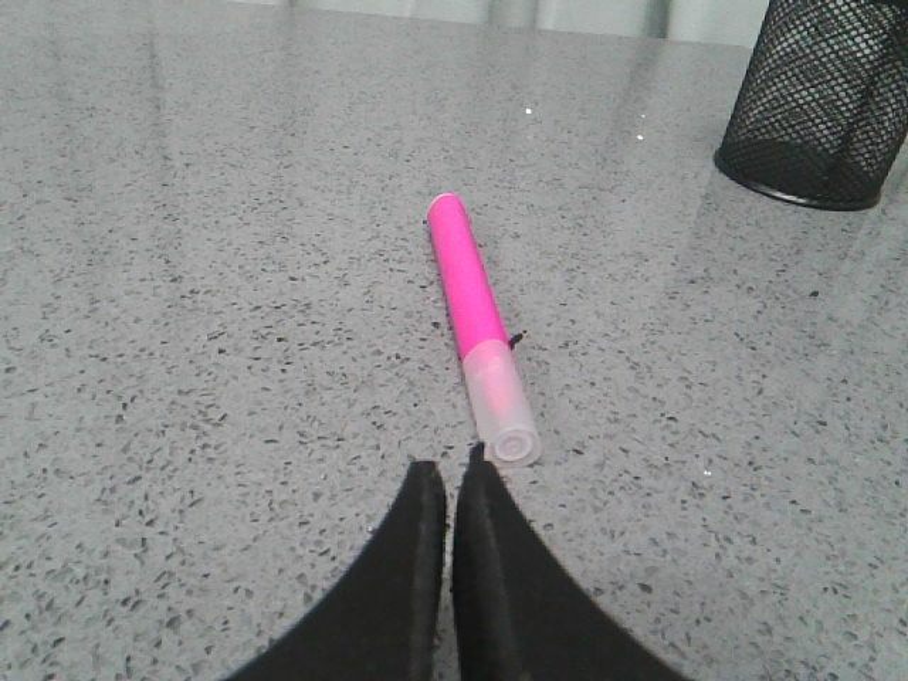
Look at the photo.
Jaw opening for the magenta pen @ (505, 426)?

1.5 cm

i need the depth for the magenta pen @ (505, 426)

18.5 cm

